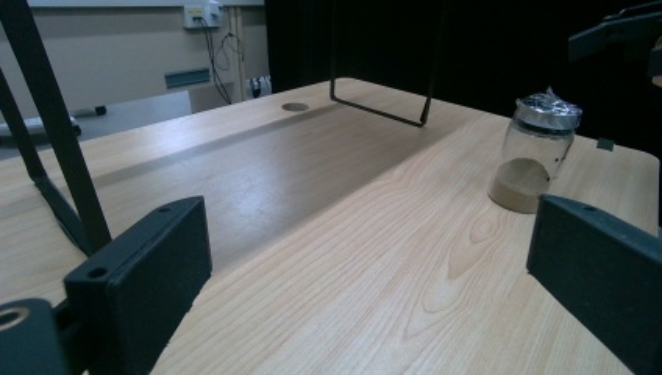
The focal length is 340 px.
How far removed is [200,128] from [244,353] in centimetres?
42.9

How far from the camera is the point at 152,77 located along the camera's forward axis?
1.568 metres

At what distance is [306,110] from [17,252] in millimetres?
486

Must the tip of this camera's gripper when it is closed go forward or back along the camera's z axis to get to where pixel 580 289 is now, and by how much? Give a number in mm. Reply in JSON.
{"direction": "back", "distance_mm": 32}

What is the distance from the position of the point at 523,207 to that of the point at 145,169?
1.554 feet

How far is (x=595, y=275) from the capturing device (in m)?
0.078

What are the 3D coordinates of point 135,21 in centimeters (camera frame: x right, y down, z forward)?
(-82.7, -70.6, 142.0)

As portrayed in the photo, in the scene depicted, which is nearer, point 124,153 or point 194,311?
point 194,311

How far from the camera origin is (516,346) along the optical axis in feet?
0.816

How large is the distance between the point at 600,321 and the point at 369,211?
311 millimetres

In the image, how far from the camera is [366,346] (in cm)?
24.3

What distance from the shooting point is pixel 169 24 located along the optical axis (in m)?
1.515

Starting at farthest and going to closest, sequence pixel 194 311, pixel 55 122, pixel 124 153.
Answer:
1. pixel 124 153
2. pixel 194 311
3. pixel 55 122

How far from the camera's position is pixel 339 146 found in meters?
0.536

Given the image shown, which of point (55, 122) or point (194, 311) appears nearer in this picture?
point (55, 122)

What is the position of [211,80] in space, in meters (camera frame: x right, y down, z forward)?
(-0.628, -0.567, 1.775)

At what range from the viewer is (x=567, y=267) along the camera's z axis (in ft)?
0.280

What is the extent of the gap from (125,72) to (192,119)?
1.162 meters

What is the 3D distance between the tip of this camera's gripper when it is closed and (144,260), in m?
0.068

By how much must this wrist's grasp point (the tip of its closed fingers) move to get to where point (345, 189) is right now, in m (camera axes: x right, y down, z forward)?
(0.009, -0.006, 0.311)

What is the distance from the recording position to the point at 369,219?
37.5 cm

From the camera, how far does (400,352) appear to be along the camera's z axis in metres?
0.240

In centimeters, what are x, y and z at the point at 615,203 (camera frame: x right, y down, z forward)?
(36.3, 1.9, 42.9)

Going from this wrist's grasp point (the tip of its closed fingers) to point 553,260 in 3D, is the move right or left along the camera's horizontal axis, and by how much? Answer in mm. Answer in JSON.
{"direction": "right", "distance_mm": 50}

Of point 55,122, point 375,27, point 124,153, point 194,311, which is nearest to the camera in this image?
point 55,122

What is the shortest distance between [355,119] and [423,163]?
191 mm

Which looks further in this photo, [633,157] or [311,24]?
[311,24]
